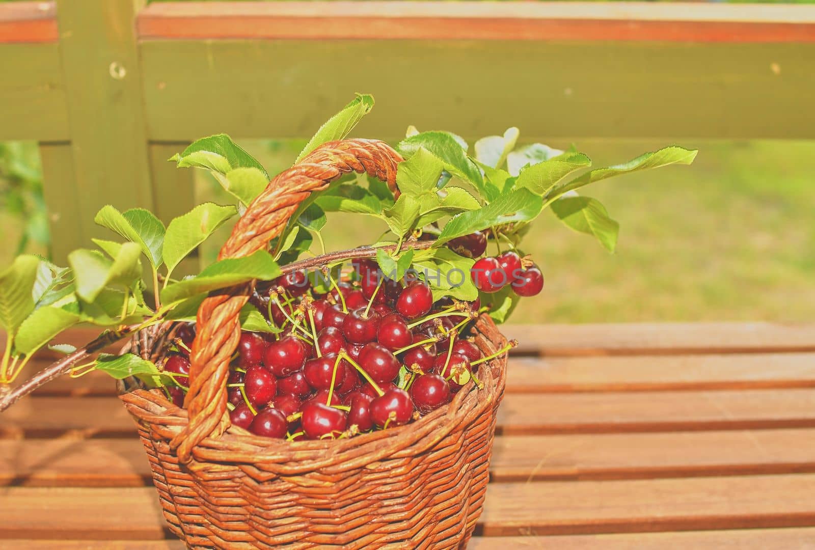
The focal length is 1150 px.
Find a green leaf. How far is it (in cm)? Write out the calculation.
Location: (625, 168)
Opposite edges: (544, 195), (695, 150)
Span in pixels = sqrt((695 - 544)**2 + (195 - 150)**2) = 158 px
True span ~ 8.8 cm
Depth = focal length * true span / span in pixels = 1150 * 8.8 / 158 = 64.1 cm
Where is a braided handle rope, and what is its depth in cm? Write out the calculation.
Location: (248, 242)
Opposite edges: (170, 445), (339, 142)
Span in pixels = sqrt((339 - 170)**2 + (445 - 142)**2) = 347 px
True span ~ 17.7 cm
Depth = focal length * true span / span in pixels = 1150 * 17.7 / 347 = 58.7 cm
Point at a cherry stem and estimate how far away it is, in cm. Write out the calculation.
Location: (332, 378)
Opposite edges: (329, 405), (337, 355)
Span in pixels = sqrt((337 - 329)**2 + (405 - 355)**2) = 51 px
True span ~ 2.8 cm
Depth = focal length * true span / span in pixels = 1150 * 2.8 / 51 = 63.1 cm
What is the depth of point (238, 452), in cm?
58.0
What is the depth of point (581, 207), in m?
0.73
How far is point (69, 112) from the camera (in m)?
0.94
